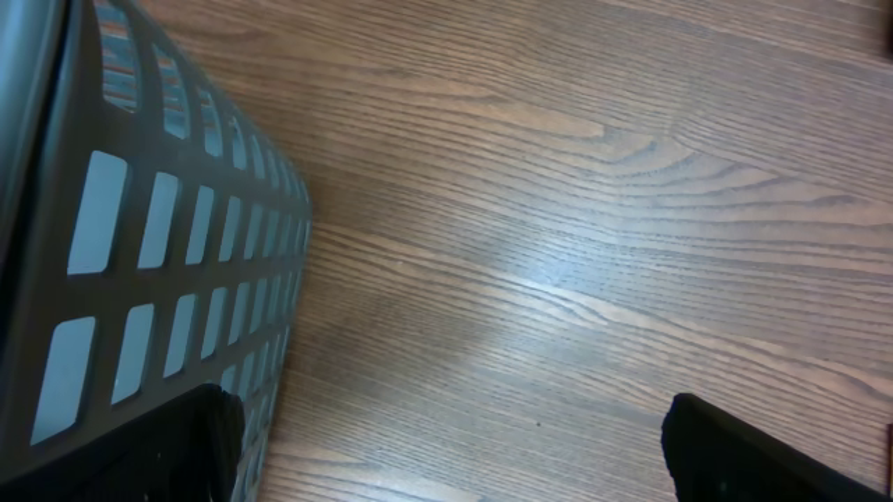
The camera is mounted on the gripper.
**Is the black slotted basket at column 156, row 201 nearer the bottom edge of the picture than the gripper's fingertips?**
no

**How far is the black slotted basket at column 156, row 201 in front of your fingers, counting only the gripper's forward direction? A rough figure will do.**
0.04 metres

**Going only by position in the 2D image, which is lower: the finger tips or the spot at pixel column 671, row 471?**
the spot at pixel column 671, row 471

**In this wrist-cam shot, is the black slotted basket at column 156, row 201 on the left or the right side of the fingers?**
left

